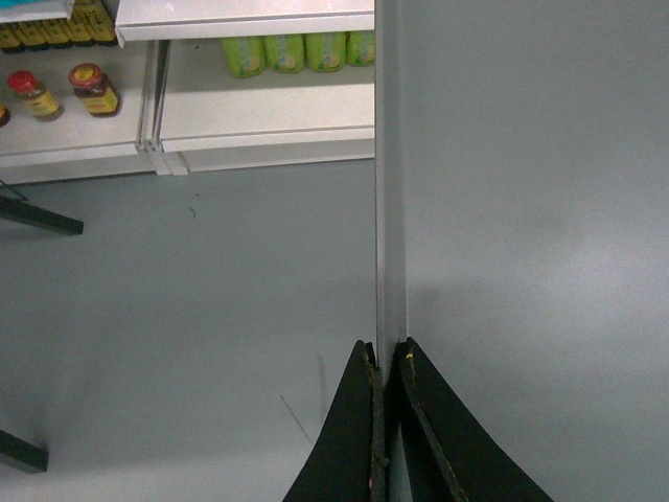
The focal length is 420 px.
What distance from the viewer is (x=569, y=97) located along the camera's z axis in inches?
4.96

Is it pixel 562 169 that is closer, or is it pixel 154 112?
pixel 562 169

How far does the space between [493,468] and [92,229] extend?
1.20 metres

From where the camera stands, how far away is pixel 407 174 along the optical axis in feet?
0.40

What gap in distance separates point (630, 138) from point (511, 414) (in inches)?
3.42

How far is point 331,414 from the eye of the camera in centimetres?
7.4

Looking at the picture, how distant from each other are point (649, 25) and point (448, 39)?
0.06 metres

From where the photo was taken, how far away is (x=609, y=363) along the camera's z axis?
105mm

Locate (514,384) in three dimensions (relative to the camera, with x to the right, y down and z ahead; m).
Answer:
(0.042, 0.031, 0.104)

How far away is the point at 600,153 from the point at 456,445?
0.10m

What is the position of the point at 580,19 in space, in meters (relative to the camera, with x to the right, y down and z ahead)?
(0.074, -0.075, 0.132)

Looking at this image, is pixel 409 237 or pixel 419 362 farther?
pixel 409 237

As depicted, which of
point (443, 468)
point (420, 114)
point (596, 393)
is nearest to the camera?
point (443, 468)

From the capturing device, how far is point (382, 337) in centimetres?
9.1

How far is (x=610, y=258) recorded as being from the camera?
0.365 ft

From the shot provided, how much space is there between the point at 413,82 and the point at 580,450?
108 mm

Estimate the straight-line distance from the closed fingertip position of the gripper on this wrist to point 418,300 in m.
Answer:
0.02

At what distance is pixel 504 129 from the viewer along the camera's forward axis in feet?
0.39

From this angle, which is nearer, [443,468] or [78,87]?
[443,468]

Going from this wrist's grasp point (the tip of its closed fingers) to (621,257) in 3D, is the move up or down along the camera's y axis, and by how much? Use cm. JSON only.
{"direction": "up", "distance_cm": 2.3}

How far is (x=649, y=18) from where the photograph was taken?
0.440 feet

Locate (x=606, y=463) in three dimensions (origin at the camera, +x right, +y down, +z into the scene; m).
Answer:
(0.062, 0.049, 0.100)

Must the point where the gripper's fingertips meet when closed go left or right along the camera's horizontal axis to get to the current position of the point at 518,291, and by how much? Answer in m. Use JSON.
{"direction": "right", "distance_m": 0.036}

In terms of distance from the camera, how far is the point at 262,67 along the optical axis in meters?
1.04

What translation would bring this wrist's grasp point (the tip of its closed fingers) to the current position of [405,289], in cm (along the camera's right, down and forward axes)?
(0.7, -1.4, 1.3)

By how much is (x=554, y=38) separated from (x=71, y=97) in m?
1.18

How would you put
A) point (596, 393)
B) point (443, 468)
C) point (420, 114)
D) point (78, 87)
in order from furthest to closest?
point (78, 87)
point (420, 114)
point (596, 393)
point (443, 468)
